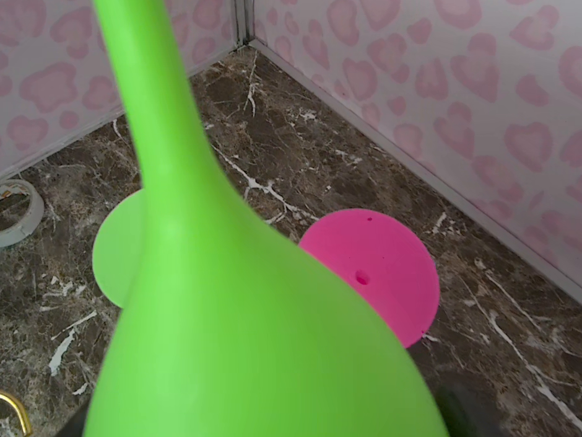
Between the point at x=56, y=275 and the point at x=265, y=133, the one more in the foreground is the point at x=56, y=275.
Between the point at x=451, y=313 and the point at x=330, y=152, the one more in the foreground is the point at x=451, y=313.
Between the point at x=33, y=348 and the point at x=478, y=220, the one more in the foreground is the point at x=33, y=348.
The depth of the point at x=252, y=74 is 75 cm.
